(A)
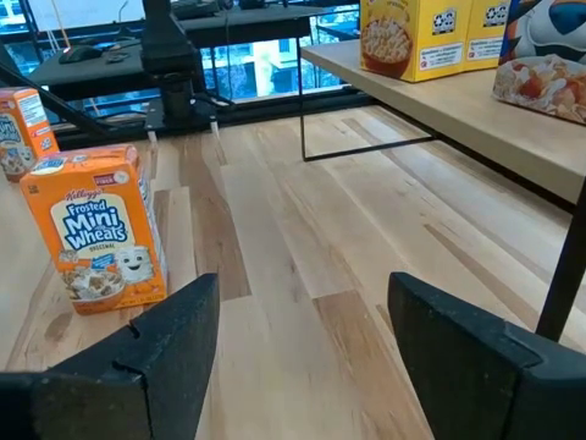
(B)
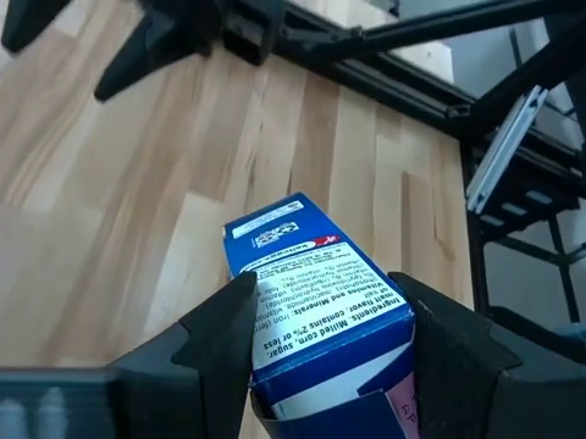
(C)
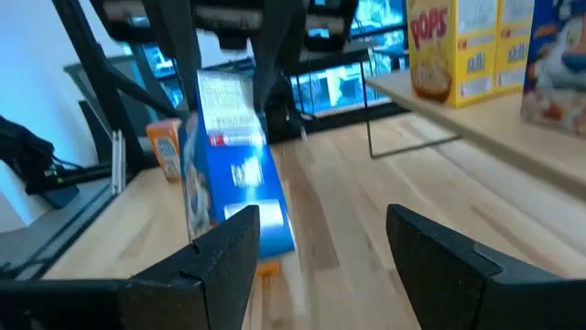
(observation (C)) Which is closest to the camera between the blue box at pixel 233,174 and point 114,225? the blue box at pixel 233,174
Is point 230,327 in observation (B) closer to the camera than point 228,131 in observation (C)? yes
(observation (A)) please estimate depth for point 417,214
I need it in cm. 41.7 centimeters
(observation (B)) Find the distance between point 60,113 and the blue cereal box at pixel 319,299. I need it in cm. 31.5 centimeters
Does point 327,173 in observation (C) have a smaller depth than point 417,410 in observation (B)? no
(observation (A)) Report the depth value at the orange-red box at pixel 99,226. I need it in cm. 27.7 centimeters
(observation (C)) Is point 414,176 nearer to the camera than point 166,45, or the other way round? point 166,45
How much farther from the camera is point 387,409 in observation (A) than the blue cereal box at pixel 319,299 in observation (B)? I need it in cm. 13.7 centimeters
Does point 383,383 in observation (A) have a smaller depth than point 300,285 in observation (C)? yes
